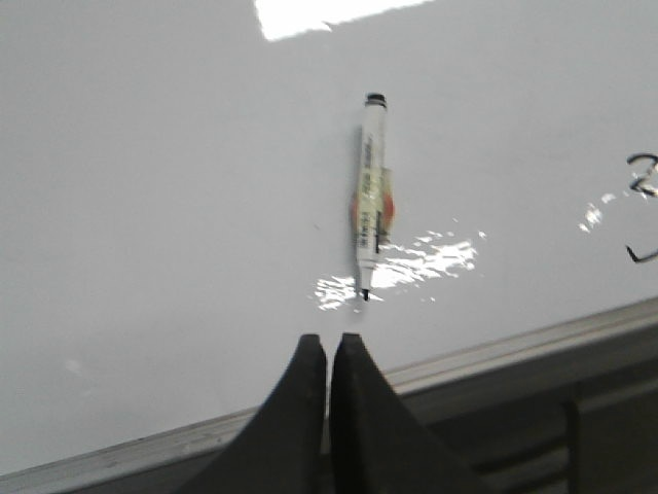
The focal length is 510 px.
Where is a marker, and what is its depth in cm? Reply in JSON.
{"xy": [373, 203], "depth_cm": 33.4}
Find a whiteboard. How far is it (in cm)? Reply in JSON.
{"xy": [179, 136], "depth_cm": 35.1}
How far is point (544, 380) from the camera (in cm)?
38.4
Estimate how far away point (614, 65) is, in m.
0.385
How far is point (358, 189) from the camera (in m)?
0.347
